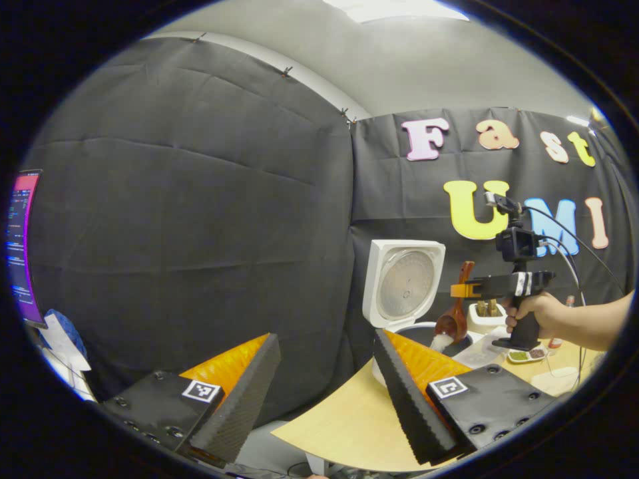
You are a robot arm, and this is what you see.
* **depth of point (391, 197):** 111.8 cm
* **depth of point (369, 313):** 50.8 cm
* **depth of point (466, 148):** 86.5 cm
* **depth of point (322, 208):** 108.4 cm
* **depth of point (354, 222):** 122.6 cm
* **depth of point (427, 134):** 101.9 cm
